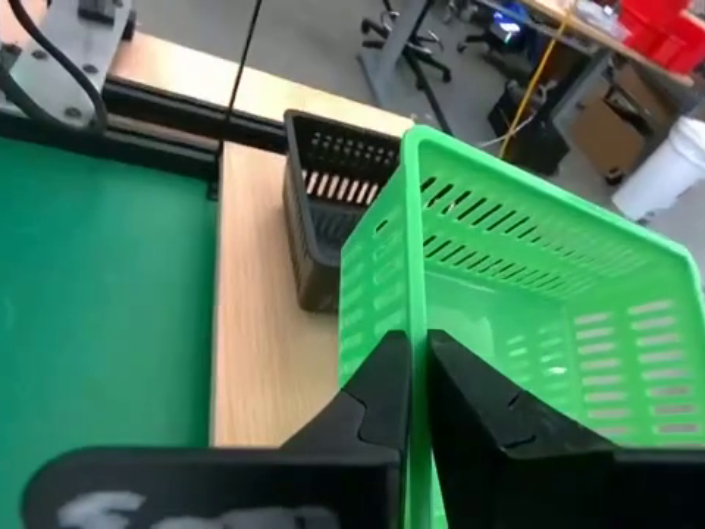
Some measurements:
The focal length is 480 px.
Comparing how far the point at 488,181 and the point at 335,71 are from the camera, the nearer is the point at 488,181.
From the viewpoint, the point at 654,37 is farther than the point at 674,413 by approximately 200.0 cm.
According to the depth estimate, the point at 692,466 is 3.4 cm from the camera.
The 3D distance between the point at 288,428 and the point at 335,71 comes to 257.7 cm.
